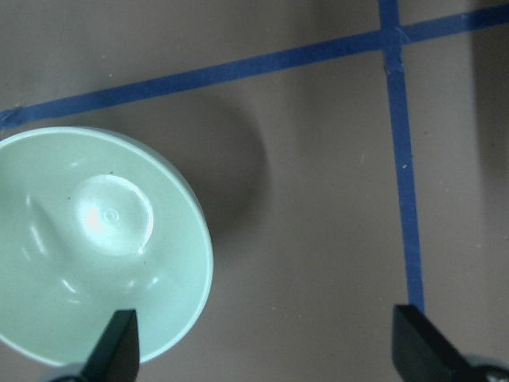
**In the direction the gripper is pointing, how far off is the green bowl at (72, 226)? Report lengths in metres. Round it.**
0.10 metres

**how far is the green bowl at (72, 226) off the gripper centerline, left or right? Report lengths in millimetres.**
110 millimetres left

